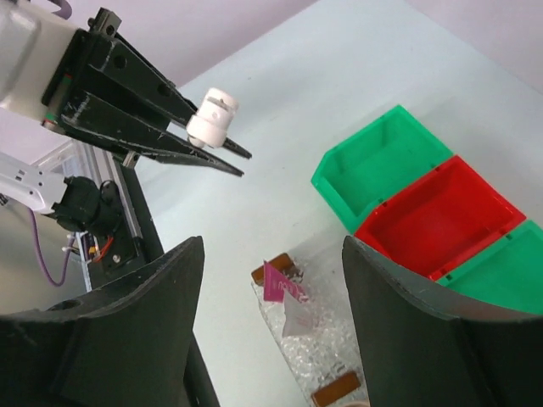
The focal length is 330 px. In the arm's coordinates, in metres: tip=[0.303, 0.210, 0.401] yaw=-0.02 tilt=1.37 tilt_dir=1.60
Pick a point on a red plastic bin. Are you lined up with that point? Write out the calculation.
Red plastic bin: pixel (439, 220)
Spot straight below the gripper: (341, 334)
Gap right in the image ≈ 0.166 m
Gap up in the image ≈ 0.160 m
Image right, in the arm's axes = (cos(yaw), sin(yaw)) = (cos(-0.02), sin(-0.02)) = (1.000, -0.020)
Image up, in the arm's axes = (-sin(yaw), cos(yaw)) = (0.020, 1.000)
Move = gap right × image right + gap up × image up = 0.166 × (1.000, -0.020) + 0.160 × (0.020, 1.000) = (0.169, 0.157) m
Goal = tip + move = (0.303, 0.210) + (0.169, 0.157) = (0.472, 0.367) m
Distance to move = √(0.169² + 0.157²) = 0.231 m
Lined up (within 0.02 m)? 0.231 ≥ 0.02, so no
